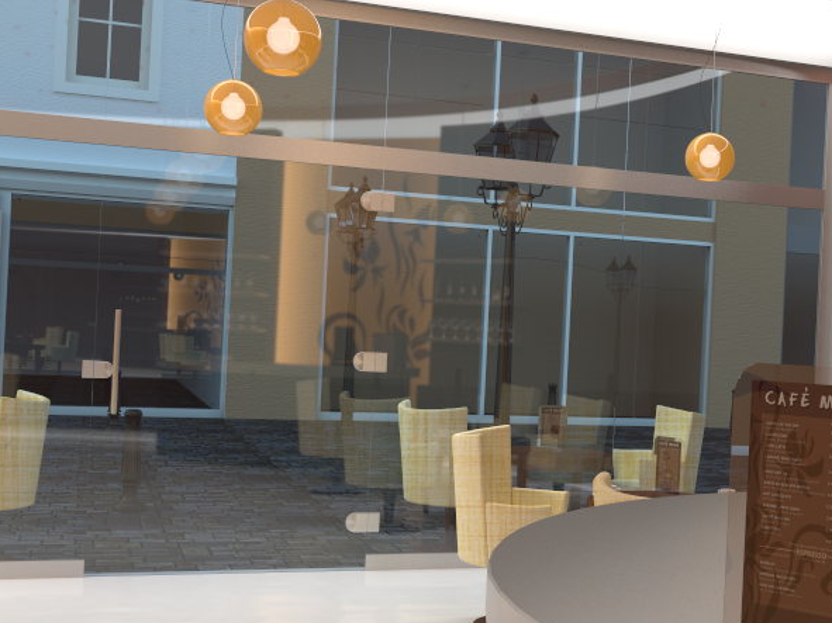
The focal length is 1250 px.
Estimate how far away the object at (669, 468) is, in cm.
659.3
